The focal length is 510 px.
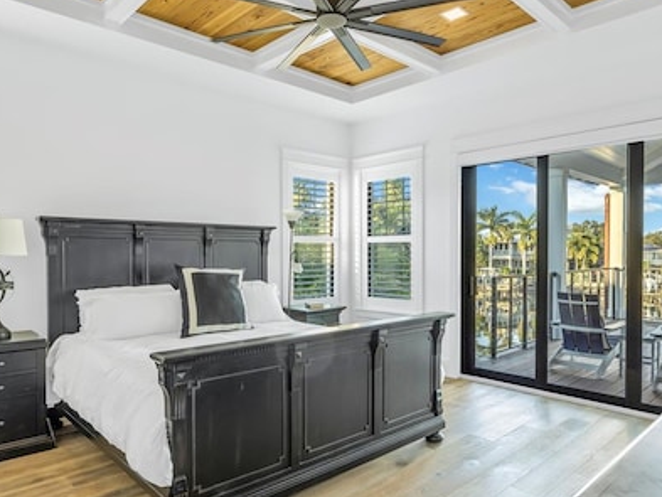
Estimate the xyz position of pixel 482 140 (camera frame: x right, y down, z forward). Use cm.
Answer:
(148, -104, 517)

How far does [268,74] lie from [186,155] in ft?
3.47

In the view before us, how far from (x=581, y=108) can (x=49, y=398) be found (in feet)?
16.2

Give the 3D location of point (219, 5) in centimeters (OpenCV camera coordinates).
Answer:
(-79, -171, 375)

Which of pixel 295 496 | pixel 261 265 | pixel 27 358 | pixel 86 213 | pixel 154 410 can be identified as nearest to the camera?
pixel 154 410

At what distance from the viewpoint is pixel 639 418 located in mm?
4110

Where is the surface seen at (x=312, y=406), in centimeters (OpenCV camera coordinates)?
(-10, 88, 280)

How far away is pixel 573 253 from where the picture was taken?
4756mm

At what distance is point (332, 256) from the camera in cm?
619

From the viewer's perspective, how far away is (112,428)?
101 inches

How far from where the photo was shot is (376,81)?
533 cm

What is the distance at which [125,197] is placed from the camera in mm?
4368

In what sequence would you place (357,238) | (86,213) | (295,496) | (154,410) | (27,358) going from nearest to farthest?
(154,410)
(295,496)
(27,358)
(86,213)
(357,238)

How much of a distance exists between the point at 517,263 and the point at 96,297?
12.6 feet

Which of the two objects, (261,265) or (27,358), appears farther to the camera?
(261,265)

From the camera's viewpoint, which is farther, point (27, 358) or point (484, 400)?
point (484, 400)

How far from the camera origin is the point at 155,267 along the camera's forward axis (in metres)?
4.37

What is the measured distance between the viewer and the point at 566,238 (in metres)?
4.81

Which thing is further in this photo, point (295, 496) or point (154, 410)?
point (295, 496)

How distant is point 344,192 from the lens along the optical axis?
6331 millimetres

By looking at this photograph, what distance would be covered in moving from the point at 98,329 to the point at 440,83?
12.0 ft

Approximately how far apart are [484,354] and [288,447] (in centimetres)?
326

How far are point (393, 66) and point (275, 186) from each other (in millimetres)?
1671
